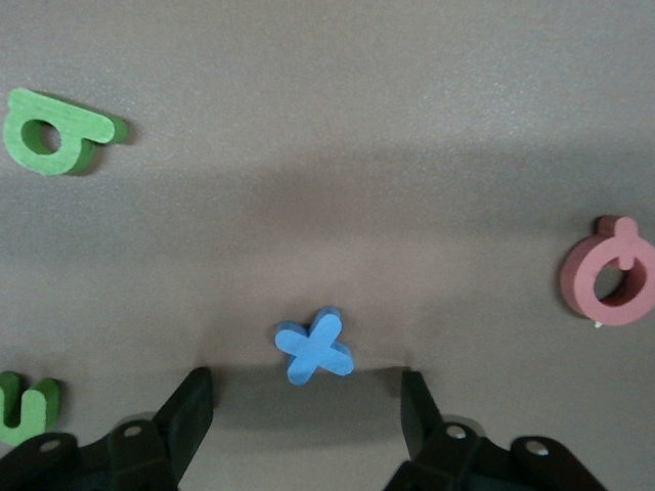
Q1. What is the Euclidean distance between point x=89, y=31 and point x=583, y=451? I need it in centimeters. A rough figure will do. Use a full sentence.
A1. The direct distance between point x=89, y=31 and point x=583, y=451 works out to 24 centimeters.

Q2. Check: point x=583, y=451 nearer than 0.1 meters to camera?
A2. No.

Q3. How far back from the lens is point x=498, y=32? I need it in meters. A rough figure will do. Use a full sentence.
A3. Seen from the camera, point x=498, y=32 lies at a depth of 0.13 meters.

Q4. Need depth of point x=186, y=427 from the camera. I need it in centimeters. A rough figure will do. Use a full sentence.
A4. The z-distance from the camera to point x=186, y=427 is 13 centimeters.

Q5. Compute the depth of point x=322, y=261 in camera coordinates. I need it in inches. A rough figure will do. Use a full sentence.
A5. From the viewpoint of this photo, point x=322, y=261 is 6 inches away.

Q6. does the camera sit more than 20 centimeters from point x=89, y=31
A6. No.

